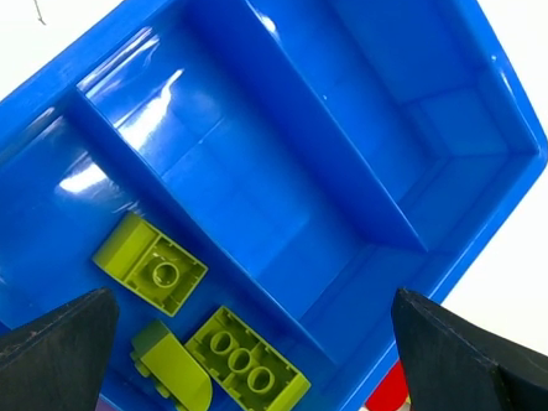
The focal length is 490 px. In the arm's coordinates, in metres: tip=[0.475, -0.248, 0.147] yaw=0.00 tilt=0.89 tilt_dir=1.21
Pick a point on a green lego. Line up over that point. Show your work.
Green lego: at (139, 256)
Where the gripper would land: (175, 265)
Gap right in the image ≈ -0.018 m
Gap up in the image ≈ 0.006 m
Image right, in the arm's axes = (cos(yaw), sin(yaw)) = (cos(0.00), sin(0.00)) = (1.000, 0.000)
Image up, in the arm's axes = (-sin(yaw), cos(yaw)) = (0.000, 1.000)
Move = gap right × image right + gap up × image up = -0.018 × (1.000, 0.000) + 0.006 × (0.000, 1.000) = (-0.018, 0.006) m
Goal = tip + move = (0.475, -0.248) + (-0.018, 0.006) = (0.457, -0.242) m
Length of the move = √((-0.018)² + 0.006²) = 0.019 m
Lined up already (within 0.02 m)? 0.019 < 0.02, so yes
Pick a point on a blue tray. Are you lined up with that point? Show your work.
Blue tray: at (307, 108)
Where the gripper would land: (175, 265)
Gap right in the image ≈ 0.062 m
Gap up in the image ≈ 0.079 m
Image right, in the arm's axes = (cos(yaw), sin(yaw)) = (cos(0.00), sin(0.00)) = (1.000, 0.000)
Image up, in the arm's axes = (-sin(yaw), cos(yaw)) = (0.000, 1.000)
Move = gap right × image right + gap up × image up = 0.062 × (1.000, 0.000) + 0.079 × (0.000, 1.000) = (0.062, 0.079) m
Goal = tip + move = (0.475, -0.248) + (0.062, 0.079) = (0.537, -0.169) m
Length of the move = √(0.062² + 0.079²) = 0.100 m
Lined up (within 0.02 m)? 0.100 ≥ 0.02, so no
